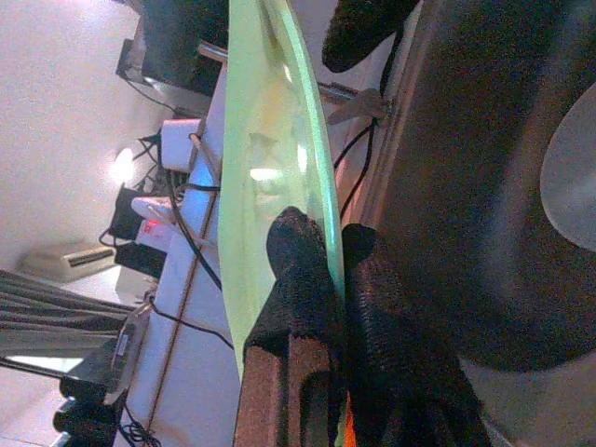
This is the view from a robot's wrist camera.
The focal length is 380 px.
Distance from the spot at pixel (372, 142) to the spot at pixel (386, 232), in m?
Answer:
0.148
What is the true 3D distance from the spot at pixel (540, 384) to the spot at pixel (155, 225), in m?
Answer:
0.511
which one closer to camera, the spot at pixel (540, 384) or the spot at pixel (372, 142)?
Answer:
spot at pixel (540, 384)
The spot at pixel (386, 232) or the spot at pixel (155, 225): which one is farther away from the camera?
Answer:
spot at pixel (155, 225)
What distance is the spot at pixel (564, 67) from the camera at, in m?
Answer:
0.439
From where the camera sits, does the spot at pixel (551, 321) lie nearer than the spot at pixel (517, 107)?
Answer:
Yep
